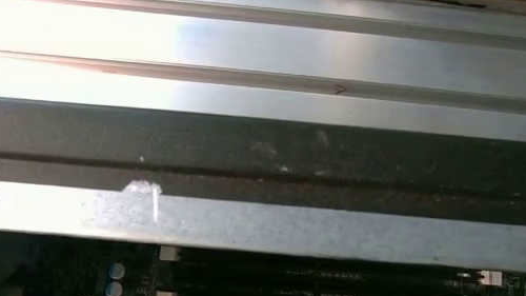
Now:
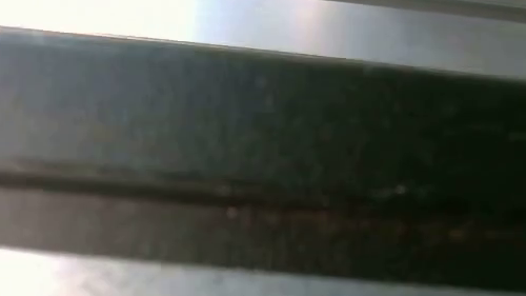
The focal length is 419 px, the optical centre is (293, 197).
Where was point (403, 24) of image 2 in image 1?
[442, 55]
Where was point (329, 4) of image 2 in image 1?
[379, 38]
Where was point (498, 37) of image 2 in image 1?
[522, 64]
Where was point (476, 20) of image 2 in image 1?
[503, 50]
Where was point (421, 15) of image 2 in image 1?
[457, 46]
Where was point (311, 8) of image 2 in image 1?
[364, 42]
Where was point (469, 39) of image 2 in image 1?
[498, 67]
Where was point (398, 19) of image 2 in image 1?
[437, 50]
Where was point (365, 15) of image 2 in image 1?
[410, 47]
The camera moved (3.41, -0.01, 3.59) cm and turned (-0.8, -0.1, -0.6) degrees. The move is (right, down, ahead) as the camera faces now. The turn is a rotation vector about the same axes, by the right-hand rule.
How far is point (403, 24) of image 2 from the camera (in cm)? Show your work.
Same point in image 1: (442, 55)
Lens distortion: small
Without the rotation = (442, 55) rotated by (0.8, 0.1, 0.6) degrees = (445, 50)
Disparity in x = 445 - 403 = 42 px
Pixels from centre = 445 - 293 = 152 px
Depth = (focal length * move right - pixels from centre * move ahead) / disparity = (419 * 3.41 - 152 * 3.59) / 42 = (1428.79 - 545.68) / 42 = 883.11 / 42 = 21.0 cm
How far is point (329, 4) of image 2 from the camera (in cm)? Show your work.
Same point in image 1: (379, 38)
Lens distortion: small
Without the rotation = (379, 38) rotated by (0.8, 0.1, 0.6) degrees = (382, 32)
Disparity in x = 382 - 329 = 53 px
Pixels from centre = 382 - 293 = 89 px
Depth = (focal length * move right - pixels from centre * move ahead) / disparity = (419 * 3.41 - 89 * 3.59) / 53 = (1428.79 - 319.51) / 53 = 1109.28 / 53 = 20.9 cm
